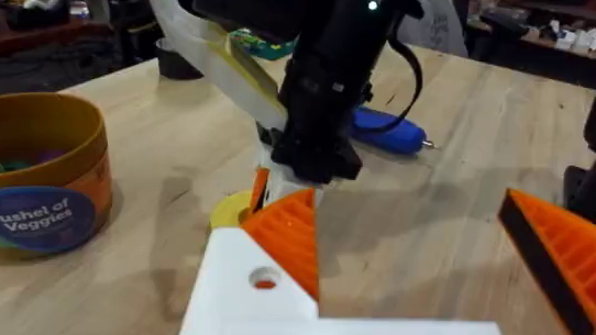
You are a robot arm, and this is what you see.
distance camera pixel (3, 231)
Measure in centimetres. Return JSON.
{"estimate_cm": 32.0}
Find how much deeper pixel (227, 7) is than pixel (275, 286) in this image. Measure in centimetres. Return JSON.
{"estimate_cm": 11.2}
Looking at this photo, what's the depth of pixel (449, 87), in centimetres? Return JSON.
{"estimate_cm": 75.6}
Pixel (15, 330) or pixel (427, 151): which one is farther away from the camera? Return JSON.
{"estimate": "pixel (427, 151)"}
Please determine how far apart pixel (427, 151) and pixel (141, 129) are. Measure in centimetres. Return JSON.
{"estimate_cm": 39.2}
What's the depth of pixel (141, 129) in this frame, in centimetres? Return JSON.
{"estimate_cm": 55.1}
